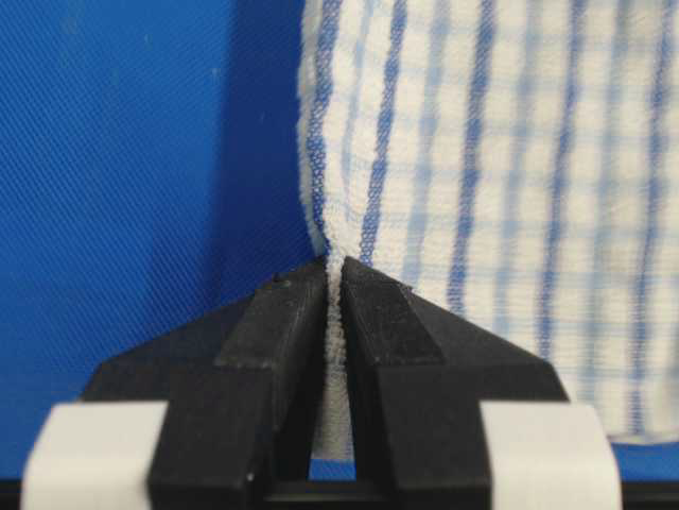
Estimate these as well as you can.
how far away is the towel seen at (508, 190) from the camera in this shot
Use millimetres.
That's 185 mm.
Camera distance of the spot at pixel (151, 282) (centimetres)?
Roughly 18.5 cm.
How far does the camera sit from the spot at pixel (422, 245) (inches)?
7.1 in, roughly.
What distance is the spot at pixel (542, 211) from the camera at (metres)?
I'd estimate 0.186 m.
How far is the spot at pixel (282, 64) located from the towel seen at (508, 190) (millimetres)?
Just about 72 mm.
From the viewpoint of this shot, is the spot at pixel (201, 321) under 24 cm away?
Yes
